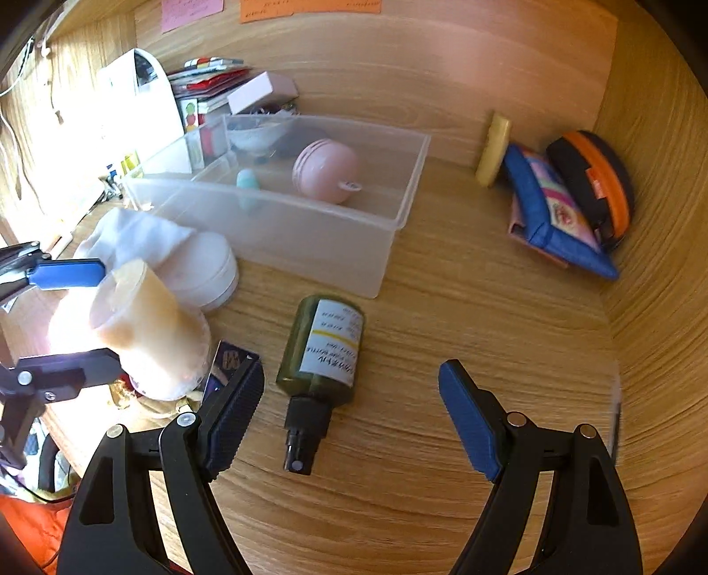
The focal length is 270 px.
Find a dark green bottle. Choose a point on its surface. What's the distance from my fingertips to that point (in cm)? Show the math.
Where the fingertips would meet: at (355, 368), depth ≈ 12.9 cm
Dark green bottle: at (318, 368), depth ≈ 12.9 cm
Ahead = object depth - fingertip depth = 12.9 - 12.9 = 0.0 cm
Right of the fingertips ≈ -1.8 cm
Down from the fingertips ≈ 0.0 cm
Distance = √(ahead² + right² + down²) = √(0.0² + (-1.8)² + 0.0²) = 1.8 cm
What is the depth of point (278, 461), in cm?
12.5
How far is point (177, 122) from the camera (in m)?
0.24
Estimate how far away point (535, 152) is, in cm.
27.5
